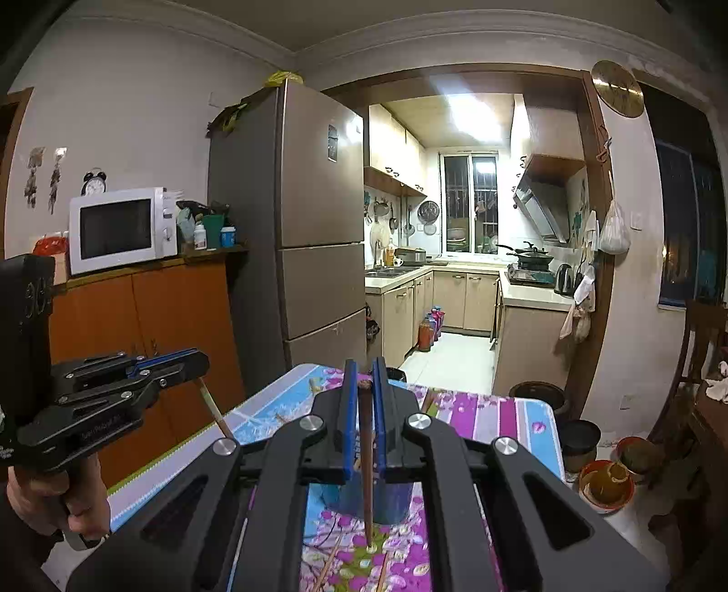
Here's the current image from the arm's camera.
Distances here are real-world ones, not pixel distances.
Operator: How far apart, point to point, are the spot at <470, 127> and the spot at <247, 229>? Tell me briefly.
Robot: Close to 2.6 metres.
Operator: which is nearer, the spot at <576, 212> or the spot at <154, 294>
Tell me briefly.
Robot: That's the spot at <154, 294>.
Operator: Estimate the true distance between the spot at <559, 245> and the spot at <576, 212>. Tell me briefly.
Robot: Around 0.4 metres.
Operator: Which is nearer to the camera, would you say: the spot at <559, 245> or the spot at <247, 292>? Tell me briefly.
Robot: The spot at <247, 292> sits closer.
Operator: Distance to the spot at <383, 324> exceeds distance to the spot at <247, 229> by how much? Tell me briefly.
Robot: The spot at <383, 324> is farther by 0.9 metres.
